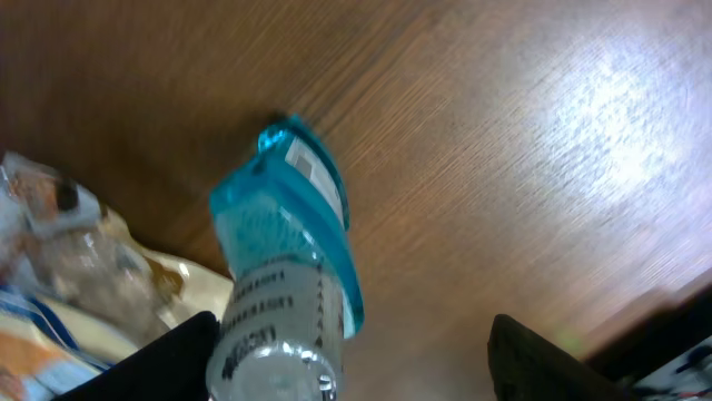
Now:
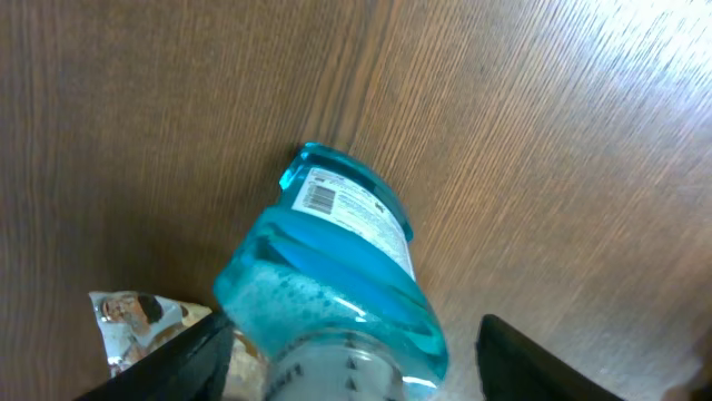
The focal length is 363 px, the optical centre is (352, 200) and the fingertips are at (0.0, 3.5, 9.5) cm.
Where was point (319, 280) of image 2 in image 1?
[302, 223]
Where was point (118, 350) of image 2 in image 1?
[3, 230]
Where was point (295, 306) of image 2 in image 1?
[279, 235]
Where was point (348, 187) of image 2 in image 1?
[320, 167]
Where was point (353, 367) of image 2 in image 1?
[320, 285]
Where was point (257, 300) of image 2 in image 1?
[250, 218]
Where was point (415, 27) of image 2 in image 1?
[419, 68]
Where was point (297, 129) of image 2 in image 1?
[289, 100]
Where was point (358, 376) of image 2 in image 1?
[323, 291]
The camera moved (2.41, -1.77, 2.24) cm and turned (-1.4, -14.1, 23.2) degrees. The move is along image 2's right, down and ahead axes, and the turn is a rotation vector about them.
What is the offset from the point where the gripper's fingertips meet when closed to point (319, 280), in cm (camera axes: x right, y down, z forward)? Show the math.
In image 1: (302, 223)
Lens distortion: small
Without the rotation = (302, 223) rotated by (1.4, 14.1, -23.2) degrees = (401, 214)
Disparity in x = 401 - 319 = 82 px
Pixels from centre = 401 - 352 = 49 px
Depth = (focal length · move right - pixels from centre · move ahead) / disparity = (363 · 2.41 - 49 · 2.24) / 82 = (874.83 - 109.76) / 82 = 765.07 / 82 = 9.3 cm
Right of the camera = (x - centre x) · depth / focal length = (319 - 352) · 9.3 / 363 = -0.8 cm
Down from the camera = (y - centre y) · depth / focal length = (280 - 200) · 9.3 / 363 = 2.0 cm
Offset = (right, down, depth) - fingertips = (-0.8, 2.0, 9.3) - (0.0, 3.5, 9.5) = (-0.8, -1.5, -0.2) cm
Would the fingertips close on that exact spot? maybe
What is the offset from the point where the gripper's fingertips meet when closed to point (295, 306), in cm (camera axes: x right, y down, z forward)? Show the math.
In image 1: (279, 235)
Lens distortion: small
Without the rotation = (279, 235) rotated by (1.4, 14.1, -23.2) degrees = (385, 234)
Disparity in x = 385 - 295 = 90 px
Pixels from centre = 385 - 352 = 33 px
Depth = (focal length · move right - pixels from centre · move ahead) / disparity = (363 · 2.41 - 33 · 2.24) / 90 = (874.83 - 73.92) / 90 = 800.91 / 90 = 8.9 cm
Right of the camera = (x - centre x) · depth / focal length = (295 - 352) · 8.9 / 363 = -1.4 cm
Down from the camera = (y - centre y) · depth / focal length = (306 - 200) · 8.9 / 363 = 2.6 cm
Offset = (right, down, depth) - fingertips = (-1.4, 2.6, 8.9) - (0.0, 3.5, 9.5) = (-1.4, -0.9, -0.6) cm
Would the fingertips close on that exact spot? maybe
